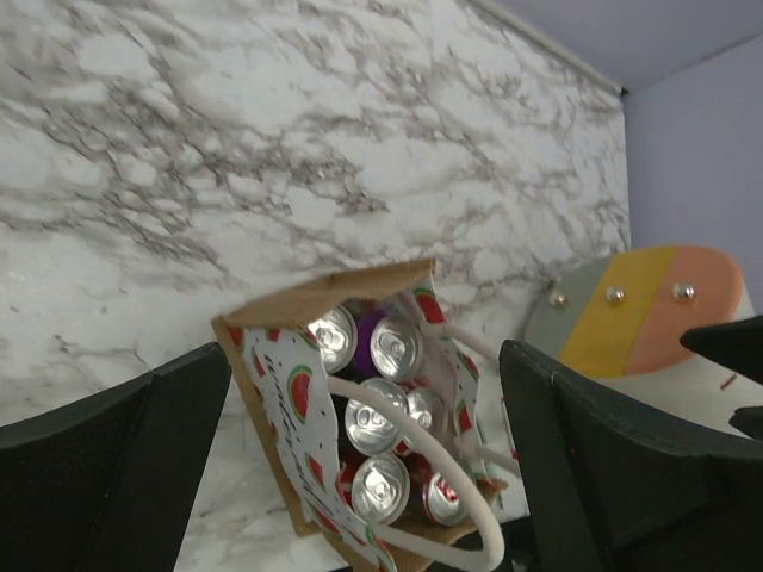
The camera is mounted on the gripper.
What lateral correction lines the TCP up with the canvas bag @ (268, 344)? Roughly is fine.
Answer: Roughly 3 in to the left for the canvas bag @ (268, 344).
